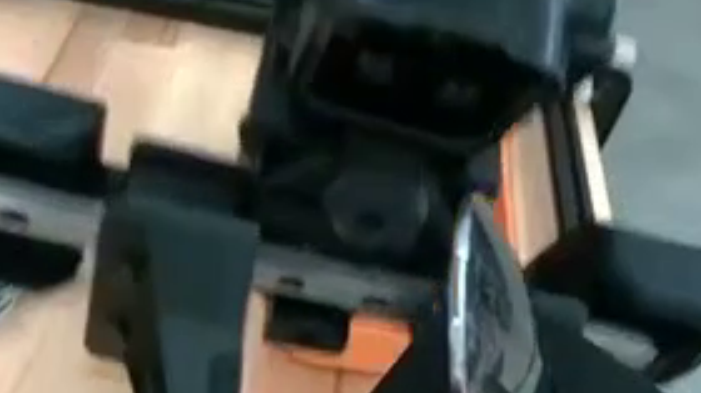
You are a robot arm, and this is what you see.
Input: depth of the spot at pixel x=131, y=204
Measure in cm. Reply in plain English.
Output: Around 16.3 cm.
Input: I'd like the distance from the camera to the spot at pixel x=33, y=181. Measure in cm. Reply in plain English.
Output: Looks like 17.5 cm.
Input: Tell me by how much the spot at pixel x=61, y=319 is farther from the camera than the spot at pixel x=386, y=193. Measure in cm. Reply in plain English.
Output: The spot at pixel x=61, y=319 is 25.9 cm farther back.
Input: How far does the spot at pixel x=331, y=229 lie from the point of view of this shot (cm)? Reply in plain English.
Output: The camera is 18.2 cm from the spot at pixel x=331, y=229.
